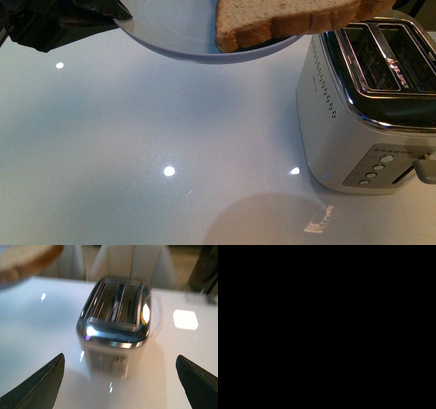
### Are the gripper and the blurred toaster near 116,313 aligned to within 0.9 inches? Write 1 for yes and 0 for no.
0

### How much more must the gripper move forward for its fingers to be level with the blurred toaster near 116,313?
7.7 inches

